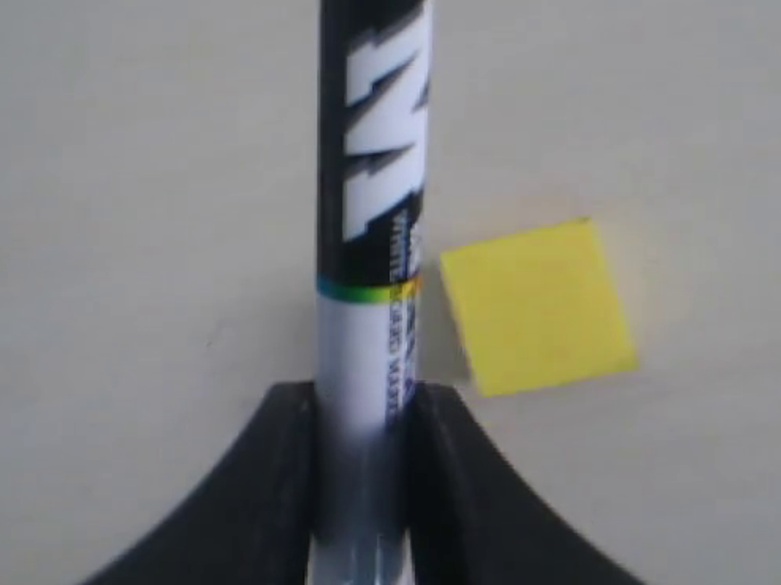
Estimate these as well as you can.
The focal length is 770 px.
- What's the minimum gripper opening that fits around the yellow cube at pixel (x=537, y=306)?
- 0.061 meters.
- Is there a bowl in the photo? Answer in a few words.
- No, there's no bowl.
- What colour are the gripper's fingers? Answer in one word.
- Black
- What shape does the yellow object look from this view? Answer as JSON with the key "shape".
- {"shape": "square"}
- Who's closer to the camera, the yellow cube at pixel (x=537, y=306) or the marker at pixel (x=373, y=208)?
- The marker.
